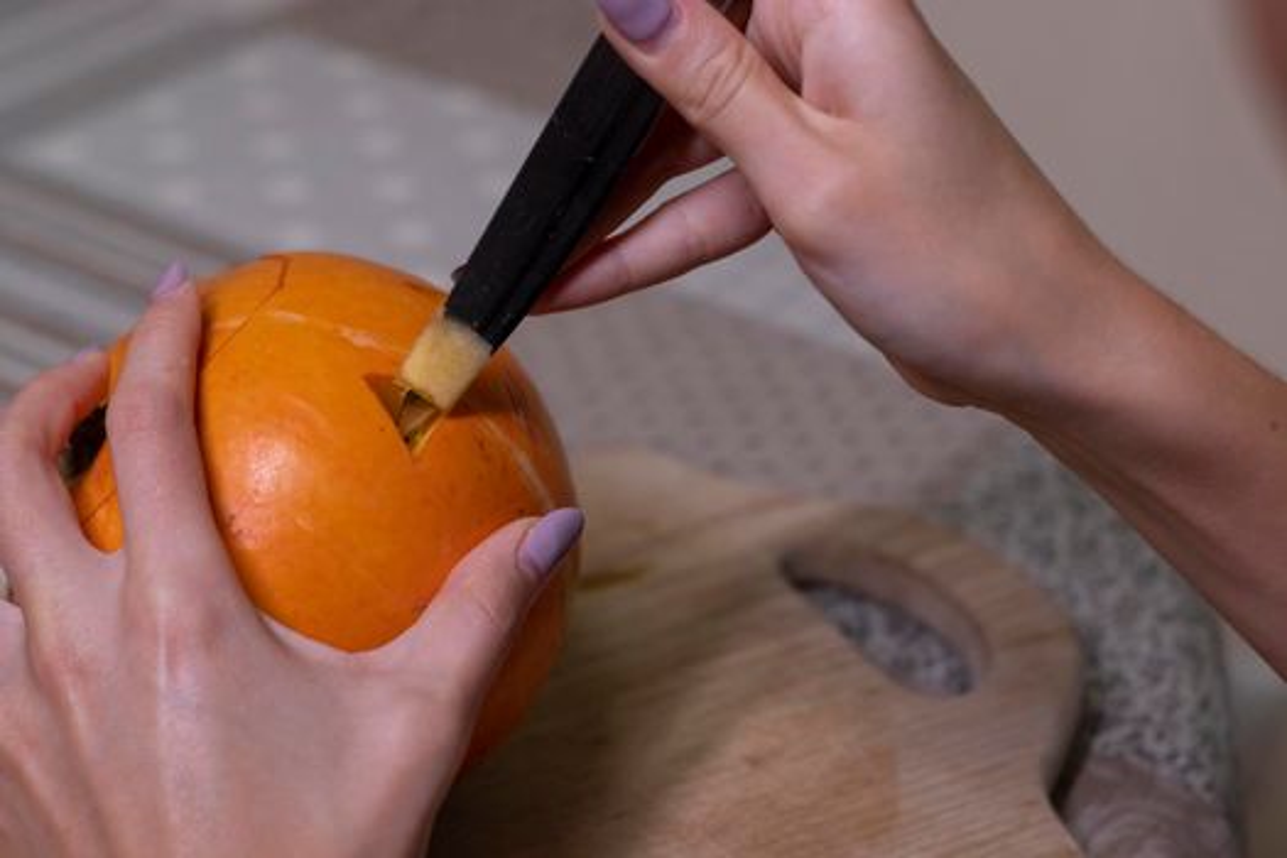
From the camera's point of view, which is nearer: the pumpkin at x=351, y=464 or the spot at pixel x=721, y=569? the pumpkin at x=351, y=464
Tell me if the spot at pixel x=305, y=677 is farther away than the spot at pixel x=609, y=339. Yes or no? no
What's the distance to the black knife handle from the camera position? ~65.7 cm
What's the z-distance of the spot at pixel x=895, y=253 from the camera? ~63.6 cm
How far is the black knife handle at x=555, y=194 located from the pumpkin at x=351, y=464? ~7.7 cm
